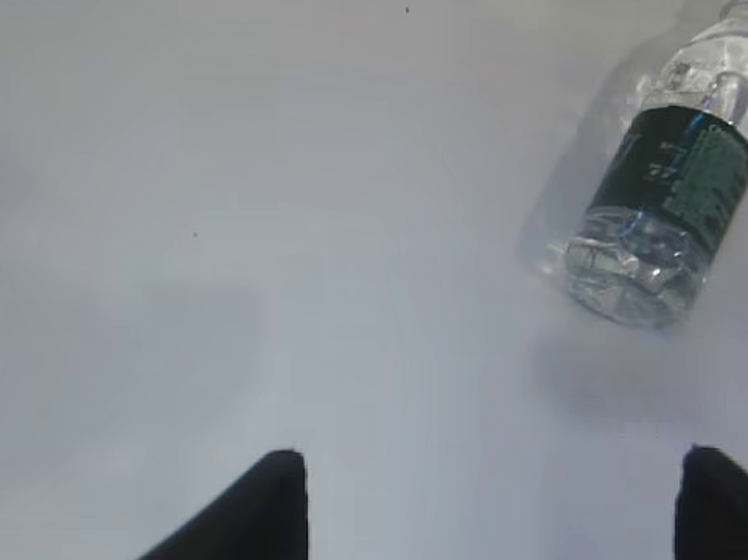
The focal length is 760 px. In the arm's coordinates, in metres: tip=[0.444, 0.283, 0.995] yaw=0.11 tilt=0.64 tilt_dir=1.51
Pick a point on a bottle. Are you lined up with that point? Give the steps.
Bottle: at (655, 223)
Going straight down, the gripper lands at: (422, 505)
Error right in the image ≈ 0.089 m
Error up in the image ≈ 0.112 m
Image right, in the arm's axes = (cos(yaw), sin(yaw)) = (cos(0.11), sin(0.11)) = (0.994, 0.110)
Image up, in the arm's axes = (-sin(yaw), cos(yaw)) = (-0.110, 0.994)
Move = error right × image right + error up × image up = 0.089 × (0.994, 0.110) + 0.112 × (-0.110, 0.994) = (0.076, 0.121) m
Goal = tip + move = (0.444, 0.283) + (0.076, 0.121) = (0.520, 0.404) m
Length of the move = √(0.076² + 0.121²) = 0.143 m
Lined up (within 0.02 m)? 0.143 ≥ 0.02, so no
